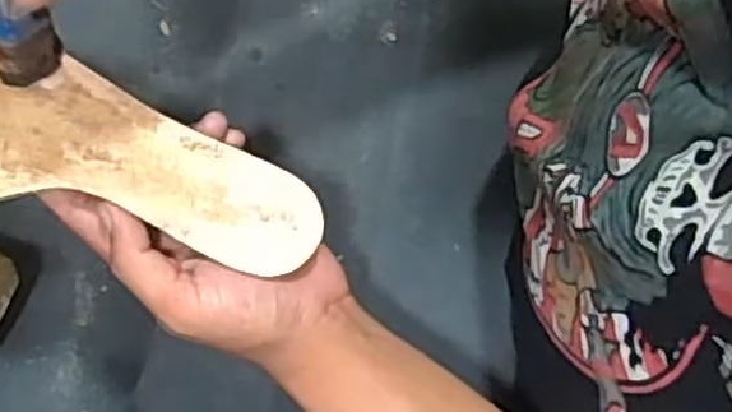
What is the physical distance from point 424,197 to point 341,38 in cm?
12.6

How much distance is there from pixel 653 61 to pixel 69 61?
25.9cm

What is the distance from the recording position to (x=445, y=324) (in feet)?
1.92

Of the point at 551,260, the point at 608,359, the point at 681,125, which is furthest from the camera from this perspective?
the point at 551,260

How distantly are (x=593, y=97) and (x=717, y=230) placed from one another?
0.400ft

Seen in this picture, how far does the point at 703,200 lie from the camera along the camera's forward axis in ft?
1.02

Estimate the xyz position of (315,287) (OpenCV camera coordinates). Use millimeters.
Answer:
(-25, 38, 419)

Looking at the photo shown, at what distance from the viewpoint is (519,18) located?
62.8 centimetres

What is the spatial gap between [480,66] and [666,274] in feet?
1.07

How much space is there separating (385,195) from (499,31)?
0.15 metres

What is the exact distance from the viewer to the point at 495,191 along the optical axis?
609 millimetres

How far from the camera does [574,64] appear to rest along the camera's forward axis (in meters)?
0.43

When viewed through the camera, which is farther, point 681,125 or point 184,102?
point 184,102

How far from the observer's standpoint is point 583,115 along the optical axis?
0.41 m

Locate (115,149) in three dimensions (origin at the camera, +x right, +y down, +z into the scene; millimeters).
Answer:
(-117, -26, 400)

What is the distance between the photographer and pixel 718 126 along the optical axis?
31.6cm

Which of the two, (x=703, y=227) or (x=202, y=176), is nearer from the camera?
(x=703, y=227)

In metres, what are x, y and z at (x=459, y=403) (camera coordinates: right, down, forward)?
(0.043, 0.091, 0.424)

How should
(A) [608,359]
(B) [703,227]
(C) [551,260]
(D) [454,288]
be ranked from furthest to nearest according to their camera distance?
1. (D) [454,288]
2. (C) [551,260]
3. (A) [608,359]
4. (B) [703,227]

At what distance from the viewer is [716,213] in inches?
11.77

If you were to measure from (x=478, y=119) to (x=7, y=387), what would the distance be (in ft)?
1.19

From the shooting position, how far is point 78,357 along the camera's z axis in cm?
58.8
